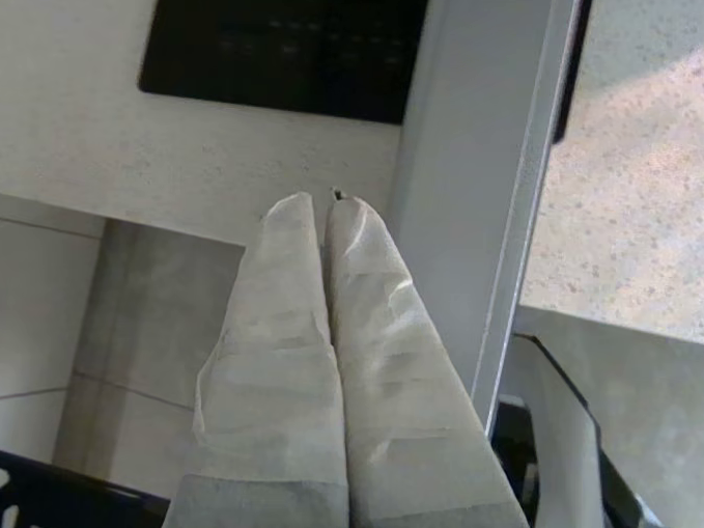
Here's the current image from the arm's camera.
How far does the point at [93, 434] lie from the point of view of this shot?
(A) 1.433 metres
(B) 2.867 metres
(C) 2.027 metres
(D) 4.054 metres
A
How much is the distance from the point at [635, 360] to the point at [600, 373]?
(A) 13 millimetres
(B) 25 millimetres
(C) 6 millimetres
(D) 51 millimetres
D
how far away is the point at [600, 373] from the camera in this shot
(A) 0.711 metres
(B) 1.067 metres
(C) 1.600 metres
B
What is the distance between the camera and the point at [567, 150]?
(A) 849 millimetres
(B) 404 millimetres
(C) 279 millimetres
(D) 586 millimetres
B
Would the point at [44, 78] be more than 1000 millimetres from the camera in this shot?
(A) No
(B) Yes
A
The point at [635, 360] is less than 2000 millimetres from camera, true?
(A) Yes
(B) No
A
